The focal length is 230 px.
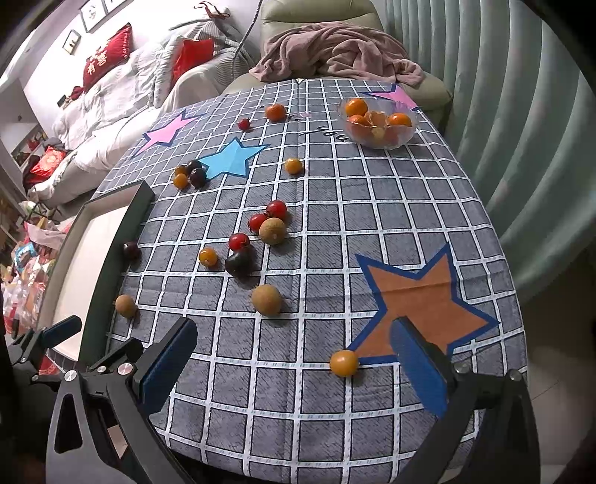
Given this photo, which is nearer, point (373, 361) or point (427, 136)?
point (373, 361)

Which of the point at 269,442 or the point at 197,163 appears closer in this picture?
the point at 269,442

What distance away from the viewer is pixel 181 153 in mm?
380

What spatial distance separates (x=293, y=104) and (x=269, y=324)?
44.3 cm

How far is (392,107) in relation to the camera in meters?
0.292

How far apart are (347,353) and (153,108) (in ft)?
4.869

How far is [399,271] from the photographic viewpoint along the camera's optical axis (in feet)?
0.644

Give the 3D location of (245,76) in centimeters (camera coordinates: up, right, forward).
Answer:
(79.6, -21.1, 77.9)

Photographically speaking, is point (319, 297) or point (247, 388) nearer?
point (247, 388)

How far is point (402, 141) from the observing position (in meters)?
0.265

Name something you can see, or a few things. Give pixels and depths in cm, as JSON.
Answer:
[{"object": "checked tablecloth", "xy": [372, 209], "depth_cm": 23.9}]

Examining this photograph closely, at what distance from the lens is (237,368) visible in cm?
17.3

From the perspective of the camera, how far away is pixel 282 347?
0.582 feet

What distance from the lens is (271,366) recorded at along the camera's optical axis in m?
0.170

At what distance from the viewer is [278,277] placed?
0.211 m

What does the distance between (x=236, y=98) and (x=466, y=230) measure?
612 mm

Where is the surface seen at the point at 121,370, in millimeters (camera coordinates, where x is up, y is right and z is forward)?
(-45, -66, 62)

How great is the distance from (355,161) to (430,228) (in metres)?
0.136
